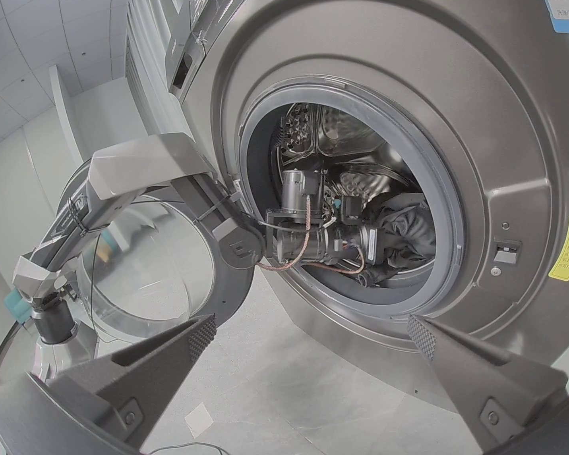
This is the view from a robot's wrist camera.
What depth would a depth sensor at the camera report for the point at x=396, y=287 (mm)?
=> Depth: 282 mm.
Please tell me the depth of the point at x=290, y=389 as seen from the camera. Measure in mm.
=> 506 mm or so.
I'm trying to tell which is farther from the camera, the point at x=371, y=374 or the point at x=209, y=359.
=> The point at x=209, y=359, by depth.
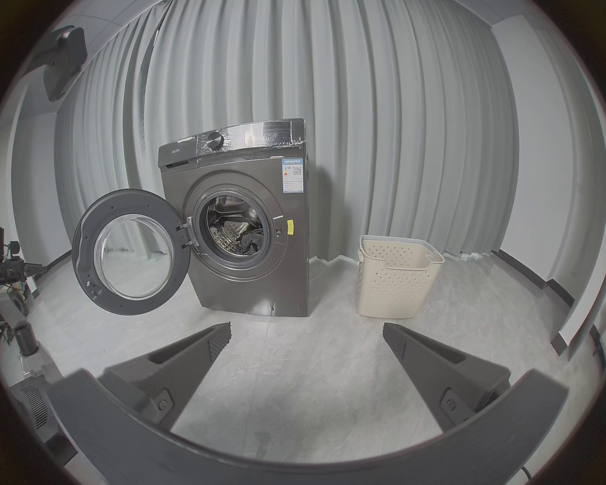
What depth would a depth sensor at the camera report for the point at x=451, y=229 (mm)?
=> Depth: 1152 mm.
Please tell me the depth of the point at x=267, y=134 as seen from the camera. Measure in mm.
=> 456 mm or so.
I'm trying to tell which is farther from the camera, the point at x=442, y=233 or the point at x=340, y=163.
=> The point at x=442, y=233, by depth.
